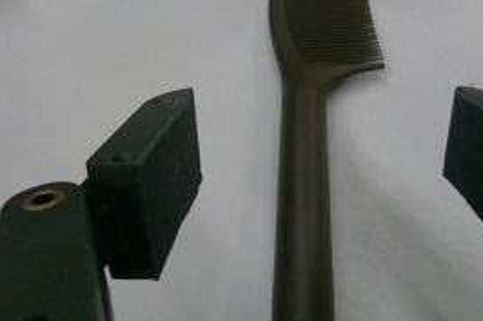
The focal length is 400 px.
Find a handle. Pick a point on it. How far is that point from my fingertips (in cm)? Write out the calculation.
Where the fingertips would meet: at (326, 146), depth ≈ 11.2 cm
Handle: at (302, 300), depth ≈ 11.4 cm
Ahead = object depth − fingertip depth = 11.4 − 11.2 = 0.2 cm
Right of the fingertips ≈ -0.7 cm
Down from the fingertips ≈ 4.5 cm
Total distance = √(ahead² + right² + down²) = √(0.2² + (-0.7)² + 4.5²) = 4.6 cm
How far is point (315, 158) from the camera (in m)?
0.14
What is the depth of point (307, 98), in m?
0.16
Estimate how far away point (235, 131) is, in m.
0.17
